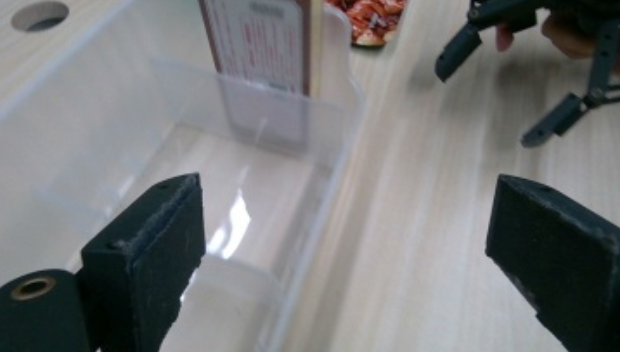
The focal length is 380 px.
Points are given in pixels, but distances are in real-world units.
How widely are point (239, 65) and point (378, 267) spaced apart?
0.479 ft

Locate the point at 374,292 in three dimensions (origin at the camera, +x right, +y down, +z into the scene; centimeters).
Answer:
(3.7, 6.7, 21.7)

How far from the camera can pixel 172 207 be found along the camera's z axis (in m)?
0.079

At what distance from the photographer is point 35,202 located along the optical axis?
19.0 centimetres

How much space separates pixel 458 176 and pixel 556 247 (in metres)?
0.196

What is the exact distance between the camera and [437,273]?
224mm

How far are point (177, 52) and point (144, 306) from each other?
0.224 m

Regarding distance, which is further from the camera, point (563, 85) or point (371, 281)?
point (563, 85)

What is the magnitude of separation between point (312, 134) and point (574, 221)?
18.1 centimetres

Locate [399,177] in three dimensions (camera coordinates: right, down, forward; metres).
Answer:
(0.062, 0.001, 0.260)

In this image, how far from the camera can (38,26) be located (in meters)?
0.372

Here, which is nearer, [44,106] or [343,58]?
[44,106]

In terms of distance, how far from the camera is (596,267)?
65 millimetres

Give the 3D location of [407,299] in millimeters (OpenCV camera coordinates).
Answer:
(56, 70, 215)

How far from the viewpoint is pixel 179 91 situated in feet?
0.821

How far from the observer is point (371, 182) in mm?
257

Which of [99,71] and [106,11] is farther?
[106,11]

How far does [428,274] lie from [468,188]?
0.234 feet

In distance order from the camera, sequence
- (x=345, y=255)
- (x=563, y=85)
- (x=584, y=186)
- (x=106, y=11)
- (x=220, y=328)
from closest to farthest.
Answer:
(x=220, y=328) → (x=345, y=255) → (x=584, y=186) → (x=563, y=85) → (x=106, y=11)

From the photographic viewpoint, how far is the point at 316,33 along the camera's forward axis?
19.7 cm

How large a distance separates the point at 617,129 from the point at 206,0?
0.313 metres

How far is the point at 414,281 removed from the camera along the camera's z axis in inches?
8.68

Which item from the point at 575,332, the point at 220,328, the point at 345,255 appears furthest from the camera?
the point at 345,255
